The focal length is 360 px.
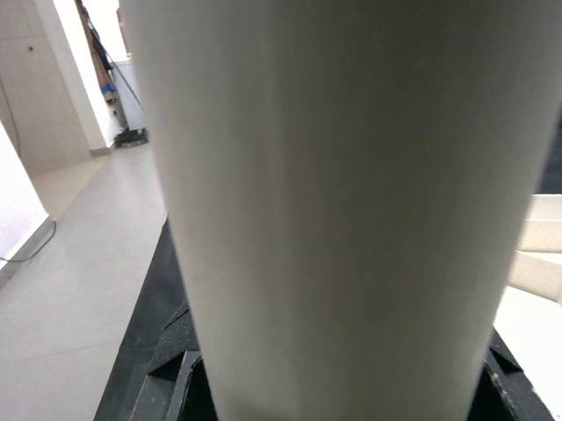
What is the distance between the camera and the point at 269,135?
0.042m

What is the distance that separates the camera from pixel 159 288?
1.079ft

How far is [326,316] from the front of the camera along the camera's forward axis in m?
0.052

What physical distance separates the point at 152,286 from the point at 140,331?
0.182 feet

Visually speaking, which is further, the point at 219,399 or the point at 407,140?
the point at 219,399

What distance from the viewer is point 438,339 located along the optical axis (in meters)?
0.055

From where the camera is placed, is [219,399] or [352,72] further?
[219,399]

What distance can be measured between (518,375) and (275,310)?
48 millimetres

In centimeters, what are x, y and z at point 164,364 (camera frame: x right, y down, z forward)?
(-2.2, 3.0, 6.7)

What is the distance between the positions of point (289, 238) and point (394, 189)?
0.048ft

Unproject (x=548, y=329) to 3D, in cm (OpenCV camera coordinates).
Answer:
(17.3, 8.0, 22.8)

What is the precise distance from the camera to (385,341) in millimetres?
53

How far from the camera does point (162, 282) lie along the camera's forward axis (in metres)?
0.336

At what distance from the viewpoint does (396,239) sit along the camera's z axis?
0.046 meters

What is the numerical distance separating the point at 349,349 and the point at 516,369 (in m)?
0.035

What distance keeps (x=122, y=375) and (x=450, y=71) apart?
286 mm

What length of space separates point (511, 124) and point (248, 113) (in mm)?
32

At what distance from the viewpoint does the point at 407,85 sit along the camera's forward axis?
39 mm

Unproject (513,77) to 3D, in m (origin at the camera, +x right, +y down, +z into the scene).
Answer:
(0.026, -0.015, 0.040)

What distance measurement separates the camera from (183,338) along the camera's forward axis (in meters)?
0.071
